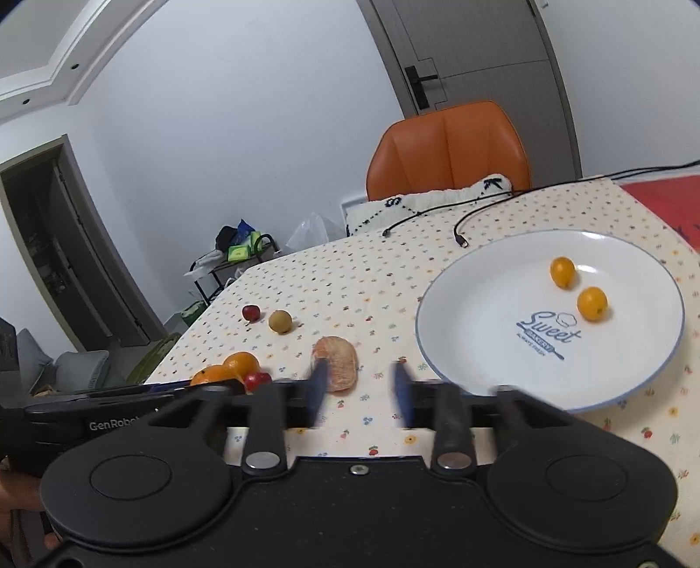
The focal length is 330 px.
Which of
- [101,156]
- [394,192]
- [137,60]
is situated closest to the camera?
[394,192]

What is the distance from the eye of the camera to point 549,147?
4.520ft

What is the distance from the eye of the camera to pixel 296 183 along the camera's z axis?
178.6cm

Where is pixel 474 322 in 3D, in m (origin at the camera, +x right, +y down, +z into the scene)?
(0.094, 0.028, 0.255)

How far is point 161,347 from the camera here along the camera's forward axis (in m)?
2.354

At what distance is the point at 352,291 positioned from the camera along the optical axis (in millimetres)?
398

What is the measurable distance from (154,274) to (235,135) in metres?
1.480

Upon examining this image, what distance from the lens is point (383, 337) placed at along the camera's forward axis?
0.297m

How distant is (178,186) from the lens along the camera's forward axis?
6.307 ft

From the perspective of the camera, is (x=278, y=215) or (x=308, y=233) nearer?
(x=308, y=233)

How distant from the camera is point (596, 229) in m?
0.308

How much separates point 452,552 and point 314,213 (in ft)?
5.707

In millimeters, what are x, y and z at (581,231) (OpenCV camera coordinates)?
(203, -53, 247)

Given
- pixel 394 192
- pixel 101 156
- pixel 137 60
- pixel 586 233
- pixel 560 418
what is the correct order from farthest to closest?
pixel 101 156, pixel 137 60, pixel 394 192, pixel 586 233, pixel 560 418

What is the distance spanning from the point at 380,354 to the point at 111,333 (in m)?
3.526

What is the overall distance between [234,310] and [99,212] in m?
2.547

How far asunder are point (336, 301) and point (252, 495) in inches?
13.53

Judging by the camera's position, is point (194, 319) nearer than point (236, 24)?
No

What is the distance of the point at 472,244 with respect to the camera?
15.32 inches

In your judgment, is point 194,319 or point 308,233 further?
point 194,319

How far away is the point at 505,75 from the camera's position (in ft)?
4.070

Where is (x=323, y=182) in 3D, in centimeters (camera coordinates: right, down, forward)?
(-20.6, -59.6, 175.7)

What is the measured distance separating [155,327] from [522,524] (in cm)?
298.5
